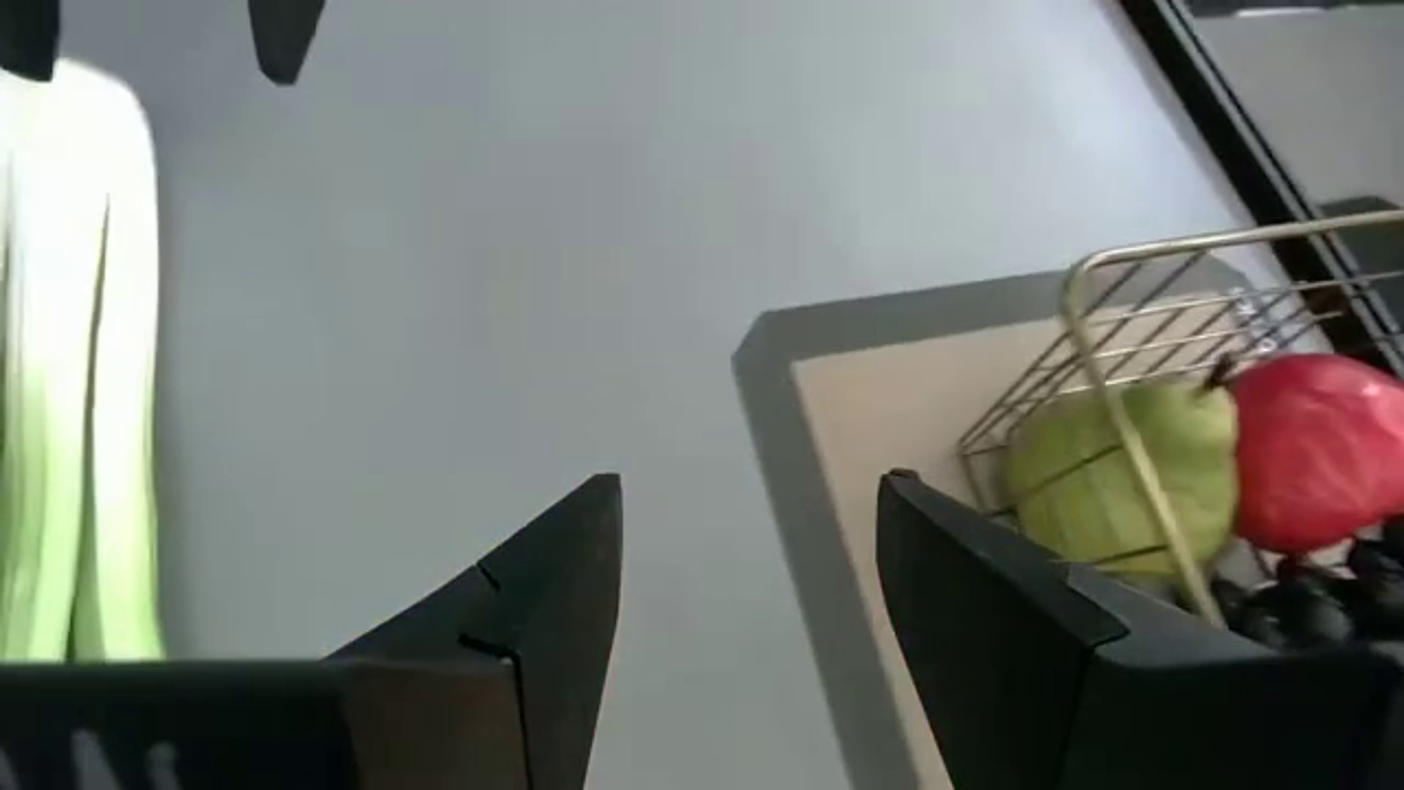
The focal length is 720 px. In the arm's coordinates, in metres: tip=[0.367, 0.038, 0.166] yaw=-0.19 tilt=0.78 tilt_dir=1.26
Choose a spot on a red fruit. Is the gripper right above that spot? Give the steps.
Red fruit: pixel (1319, 402)
Where the gripper would land: (674, 628)
Gap right in the image ≈ 0.238 m
Gap up in the image ≈ 0.076 m
Image right, in the arm's axes = (cos(yaw), sin(yaw)) = (cos(-0.19), sin(-0.19)) = (0.982, -0.189)
Image up, in the arm's axes = (-sin(yaw), cos(yaw)) = (0.189, 0.982)
Move = gap right * image right + gap up * image up = 0.238 * (0.982, -0.189) + 0.076 * (0.189, 0.982) = (0.248, 0.030) m
Goal = tip + move = (0.367, 0.038) + (0.248, 0.030) = (0.615, 0.068) m
Length of the move = sqrt(0.248^2 + 0.030^2) = 0.250 m
Lined up (within 0.02 m)? 0.250 >= 0.02, so no
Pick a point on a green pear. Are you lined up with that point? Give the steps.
Green pear: pixel (1080, 503)
Where the gripper would land: (674, 628)
Gap right in the image ≈ 0.148 m
Gap up in the image ≈ 0.042 m
Image right, in the arm's axes = (cos(yaw), sin(yaw)) = (cos(-0.19), sin(-0.19)) = (0.982, -0.189)
Image up, in the arm's axes = (-sin(yaw), cos(yaw)) = (0.189, 0.982)
Move = gap right * image right + gap up * image up = 0.148 * (0.982, -0.189) + 0.042 * (0.189, 0.982) = (0.153, 0.013) m
Goal = tip + move = (0.367, 0.038) + (0.153, 0.013) = (0.520, 0.051) m
Length of the move = sqrt(0.153^2 + 0.013^2) = 0.154 m
Lined up (within 0.02 m)? 0.154 >= 0.02, so no
